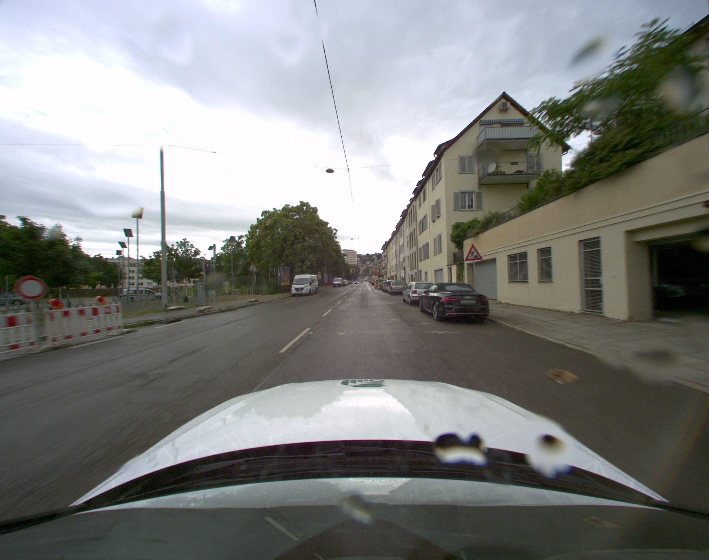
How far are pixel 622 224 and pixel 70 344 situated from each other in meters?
16.0

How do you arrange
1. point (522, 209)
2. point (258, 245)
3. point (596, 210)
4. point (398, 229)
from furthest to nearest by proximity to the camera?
point (398, 229) → point (258, 245) → point (522, 209) → point (596, 210)

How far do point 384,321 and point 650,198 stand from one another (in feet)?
26.1

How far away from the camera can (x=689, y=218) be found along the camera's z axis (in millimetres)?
6227

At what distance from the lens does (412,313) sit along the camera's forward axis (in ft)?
38.7

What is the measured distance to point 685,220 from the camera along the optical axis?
20.7 feet

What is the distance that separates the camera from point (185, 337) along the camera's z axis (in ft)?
25.2

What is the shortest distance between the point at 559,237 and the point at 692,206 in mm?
4049

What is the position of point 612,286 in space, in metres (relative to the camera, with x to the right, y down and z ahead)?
(7.58, 0.23, 7.96)

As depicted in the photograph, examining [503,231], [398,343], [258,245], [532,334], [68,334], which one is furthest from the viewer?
[258,245]

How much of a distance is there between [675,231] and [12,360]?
16275 millimetres

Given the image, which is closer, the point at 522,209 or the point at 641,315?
the point at 641,315

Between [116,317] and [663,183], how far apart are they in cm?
1652

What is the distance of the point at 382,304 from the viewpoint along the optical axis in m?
16.4

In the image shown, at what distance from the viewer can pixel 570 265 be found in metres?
9.57

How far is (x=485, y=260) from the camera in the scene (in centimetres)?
1704

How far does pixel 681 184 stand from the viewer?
6178mm

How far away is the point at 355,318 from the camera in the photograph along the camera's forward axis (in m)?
10.4

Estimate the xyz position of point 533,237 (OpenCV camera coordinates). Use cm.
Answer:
(759, -176, 1158)

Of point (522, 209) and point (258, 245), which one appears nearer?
point (522, 209)

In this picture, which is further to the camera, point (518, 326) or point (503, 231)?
point (503, 231)

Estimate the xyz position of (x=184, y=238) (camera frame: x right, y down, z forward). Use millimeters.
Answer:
(-17239, -3919, 26127)

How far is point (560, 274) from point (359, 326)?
7942mm
